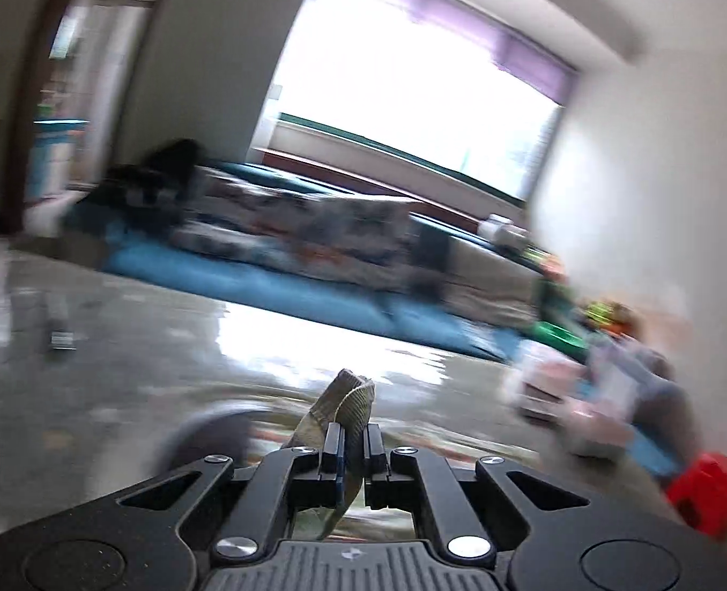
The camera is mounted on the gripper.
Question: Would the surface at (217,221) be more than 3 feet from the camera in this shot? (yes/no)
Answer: yes

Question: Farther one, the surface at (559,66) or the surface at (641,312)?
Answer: the surface at (559,66)

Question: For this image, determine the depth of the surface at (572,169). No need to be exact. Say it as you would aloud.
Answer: nine feet

